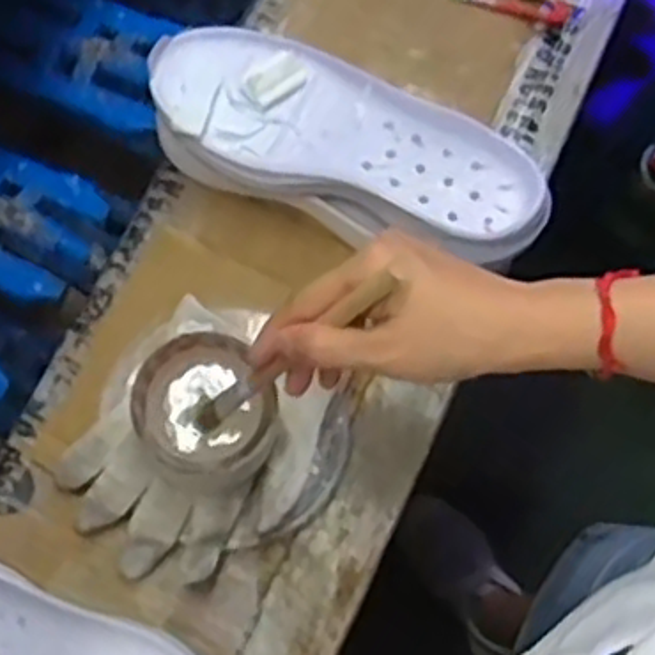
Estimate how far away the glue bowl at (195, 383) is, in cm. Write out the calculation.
Opposite edges: (203, 331), (203, 487)
Real size ≈ 9.0 cm
Size in the image = 487 - 331 = 156 px
Focal length ≈ 1000 px
Distance from the camera = focal length × real size / size in the image = 1000 × 9.0 / 156 = 57.7 cm
